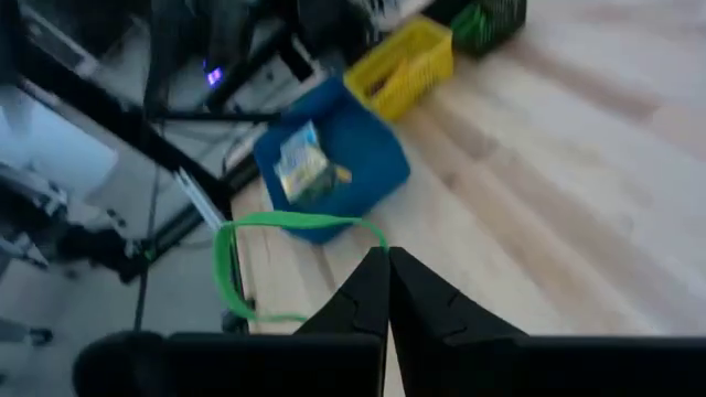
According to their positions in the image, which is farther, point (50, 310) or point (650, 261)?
point (50, 310)

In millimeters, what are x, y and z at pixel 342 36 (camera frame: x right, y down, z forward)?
(-17, -272, 592)

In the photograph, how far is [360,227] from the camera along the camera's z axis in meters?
0.473

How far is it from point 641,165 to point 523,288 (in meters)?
0.157

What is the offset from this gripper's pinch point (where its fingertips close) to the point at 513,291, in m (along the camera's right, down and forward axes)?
(0.138, 0.066, 0.220)

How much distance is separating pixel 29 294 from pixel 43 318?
0.617 m

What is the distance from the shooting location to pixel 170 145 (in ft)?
1.943

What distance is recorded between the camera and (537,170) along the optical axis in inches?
14.95

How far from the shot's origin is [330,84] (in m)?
0.618

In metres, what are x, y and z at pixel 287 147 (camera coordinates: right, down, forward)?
(-0.115, -0.093, 0.625)

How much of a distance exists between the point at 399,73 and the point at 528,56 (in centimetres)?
20.6

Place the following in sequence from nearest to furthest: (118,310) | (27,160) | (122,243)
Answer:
(122,243) → (118,310) → (27,160)

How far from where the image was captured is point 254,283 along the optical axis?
1.719ft

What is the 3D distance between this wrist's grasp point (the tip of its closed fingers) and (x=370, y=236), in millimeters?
347

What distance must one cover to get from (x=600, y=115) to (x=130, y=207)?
3.653 metres

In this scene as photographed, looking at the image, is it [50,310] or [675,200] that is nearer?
[675,200]

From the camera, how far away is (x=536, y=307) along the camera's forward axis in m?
0.311

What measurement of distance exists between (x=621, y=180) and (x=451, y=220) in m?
0.163

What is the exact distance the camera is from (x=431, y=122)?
1.665 feet

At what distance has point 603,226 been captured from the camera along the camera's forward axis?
1.038 feet

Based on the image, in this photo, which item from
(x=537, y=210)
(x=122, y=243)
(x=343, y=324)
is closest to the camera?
(x=343, y=324)

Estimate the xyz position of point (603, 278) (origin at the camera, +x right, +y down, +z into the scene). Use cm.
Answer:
(21.0, 6.5, 29.6)

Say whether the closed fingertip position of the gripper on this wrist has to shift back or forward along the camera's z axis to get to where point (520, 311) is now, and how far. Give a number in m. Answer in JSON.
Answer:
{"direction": "forward", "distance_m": 0.207}

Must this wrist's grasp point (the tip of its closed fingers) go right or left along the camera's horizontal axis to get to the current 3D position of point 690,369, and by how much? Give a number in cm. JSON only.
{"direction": "right", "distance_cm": 2.2}

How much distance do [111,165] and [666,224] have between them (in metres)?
4.500

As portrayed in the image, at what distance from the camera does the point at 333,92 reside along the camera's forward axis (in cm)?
62.6

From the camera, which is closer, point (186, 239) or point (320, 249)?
point (320, 249)
